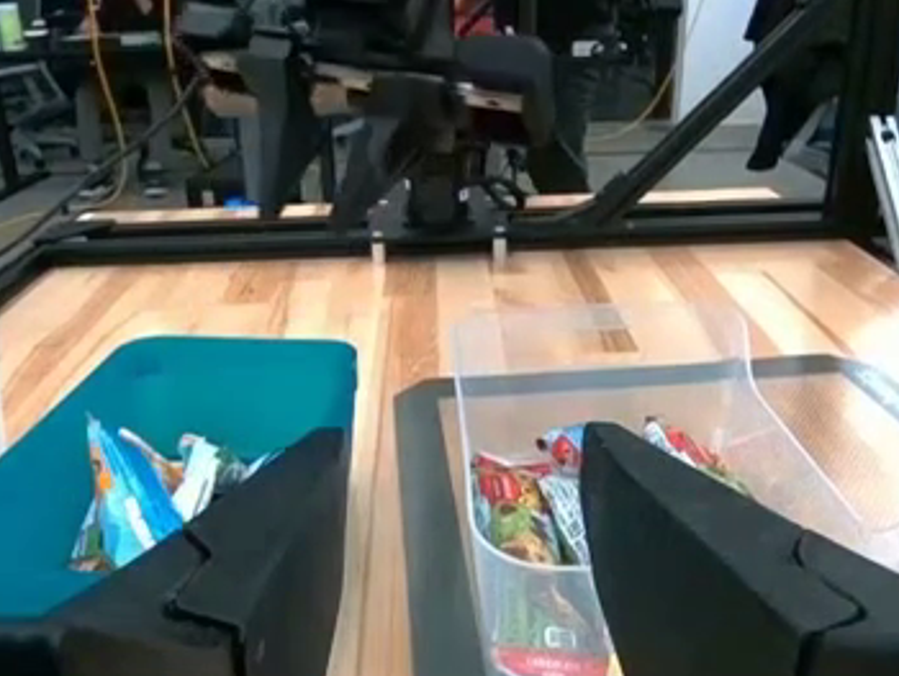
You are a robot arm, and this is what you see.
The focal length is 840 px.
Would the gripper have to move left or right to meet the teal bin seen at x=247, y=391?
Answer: left
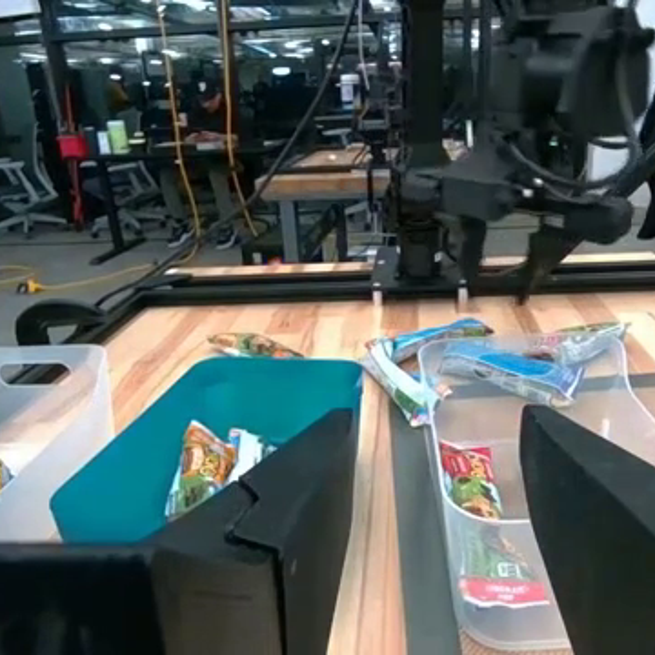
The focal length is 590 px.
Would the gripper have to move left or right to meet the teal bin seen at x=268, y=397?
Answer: left
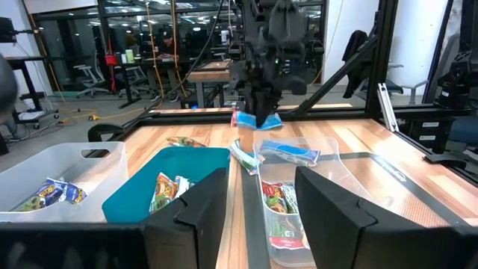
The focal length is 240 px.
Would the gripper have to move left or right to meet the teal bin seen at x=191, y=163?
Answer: left
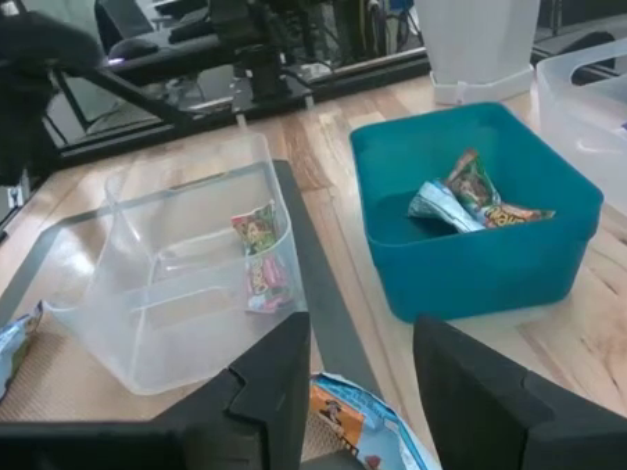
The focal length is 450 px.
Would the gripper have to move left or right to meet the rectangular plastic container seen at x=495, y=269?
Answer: right
